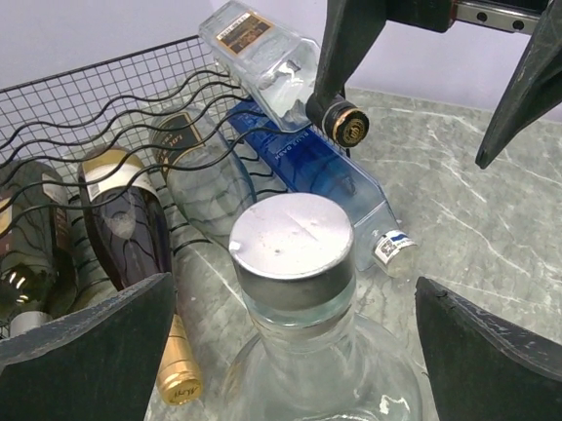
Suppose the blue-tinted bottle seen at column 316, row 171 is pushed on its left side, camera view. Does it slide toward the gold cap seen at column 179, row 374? no
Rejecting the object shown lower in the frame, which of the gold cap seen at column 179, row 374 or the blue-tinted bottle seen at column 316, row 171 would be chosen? the blue-tinted bottle
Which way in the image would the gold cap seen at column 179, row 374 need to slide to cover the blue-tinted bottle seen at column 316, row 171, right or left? right
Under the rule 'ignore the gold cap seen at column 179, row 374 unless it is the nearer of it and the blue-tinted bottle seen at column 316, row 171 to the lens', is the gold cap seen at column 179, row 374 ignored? no
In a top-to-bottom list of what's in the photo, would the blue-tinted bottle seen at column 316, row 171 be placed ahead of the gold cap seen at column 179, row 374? yes
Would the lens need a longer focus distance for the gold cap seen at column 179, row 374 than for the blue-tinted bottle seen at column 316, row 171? no
